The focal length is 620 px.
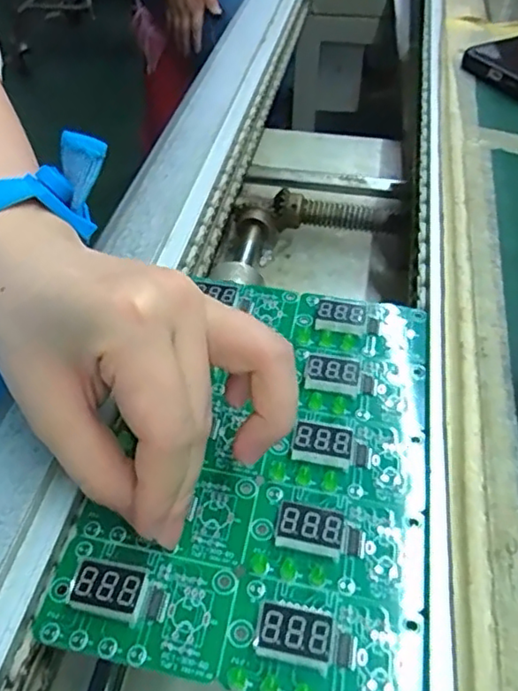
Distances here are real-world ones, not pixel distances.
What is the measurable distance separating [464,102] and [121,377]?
35.6 cm

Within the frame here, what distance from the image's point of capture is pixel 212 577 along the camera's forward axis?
8.70 inches

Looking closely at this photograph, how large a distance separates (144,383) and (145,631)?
3.37 inches

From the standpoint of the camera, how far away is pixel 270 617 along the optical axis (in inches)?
8.12

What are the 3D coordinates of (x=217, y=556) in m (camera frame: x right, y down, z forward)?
(-0.016, 0.076, 0.226)

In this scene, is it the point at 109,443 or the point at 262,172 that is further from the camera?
the point at 262,172

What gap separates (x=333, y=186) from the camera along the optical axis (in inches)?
20.77

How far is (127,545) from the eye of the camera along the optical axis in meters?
0.228

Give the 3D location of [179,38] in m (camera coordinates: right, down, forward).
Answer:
(-0.160, -0.616, 1.212)

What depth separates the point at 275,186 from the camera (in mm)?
529

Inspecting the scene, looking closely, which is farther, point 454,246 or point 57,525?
point 454,246

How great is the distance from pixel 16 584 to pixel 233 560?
7.5 cm

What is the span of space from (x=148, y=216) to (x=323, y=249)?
0.211 metres

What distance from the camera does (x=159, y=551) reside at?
0.227 metres

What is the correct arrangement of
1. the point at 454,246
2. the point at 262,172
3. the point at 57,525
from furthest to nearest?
the point at 262,172, the point at 454,246, the point at 57,525

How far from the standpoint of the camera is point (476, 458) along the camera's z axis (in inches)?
9.55

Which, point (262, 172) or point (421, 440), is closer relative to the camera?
point (421, 440)

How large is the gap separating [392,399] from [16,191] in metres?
0.183

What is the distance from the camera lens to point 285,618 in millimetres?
206

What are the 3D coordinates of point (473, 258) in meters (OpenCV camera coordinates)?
(0.109, -0.045, 0.326)

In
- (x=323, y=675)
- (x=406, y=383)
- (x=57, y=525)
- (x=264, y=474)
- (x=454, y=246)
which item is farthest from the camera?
(x=454, y=246)

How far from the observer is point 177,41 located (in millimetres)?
1223

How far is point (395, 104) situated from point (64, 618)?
3.546 feet
